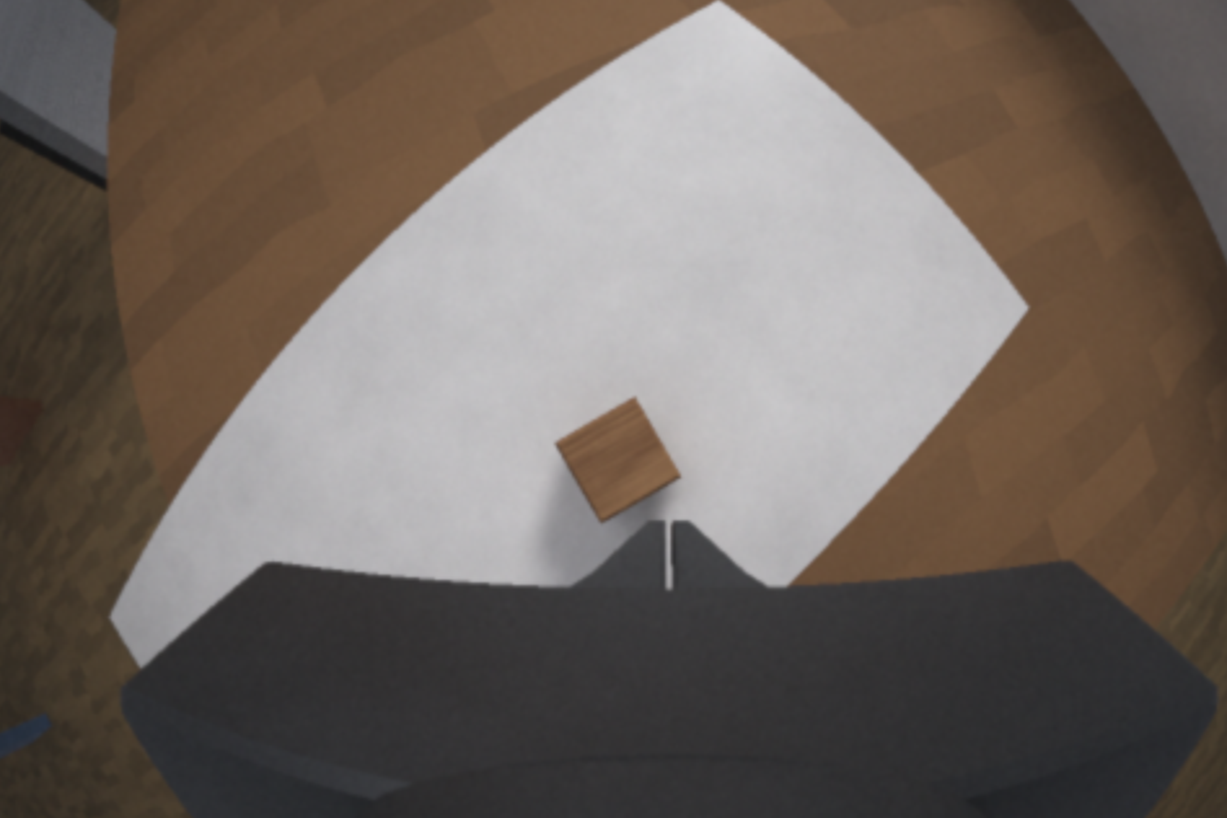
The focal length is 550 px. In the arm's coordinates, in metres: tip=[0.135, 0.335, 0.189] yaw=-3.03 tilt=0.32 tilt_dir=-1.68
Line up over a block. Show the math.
Block: at (617, 459)
Where the gripper would land: (652, 499)
Error right in the image ≈ -0.014 m
Error up in the image ≈ 0.018 m
Image right, in the arm's axes = (cos(yaw), sin(yaw)) = (cos(-3.03), sin(-3.03)) = (-0.994, -0.111)
Image up, in the arm's axes = (-sin(yaw), cos(yaw)) = (0.111, -0.994)
Move = error right × image right + error up × image up = -0.014 × (-0.994, -0.111) + 0.018 × (0.111, -0.994) = (0.016, -0.016) m
Goal = tip + move = (0.135, 0.335) + (0.016, -0.016) = (0.151, 0.319) m
Distance to move = √(0.016² + (-0.016)²) = 0.023 m
Lined up already (within 0.02 m)? 0.023 ≥ 0.02, so no
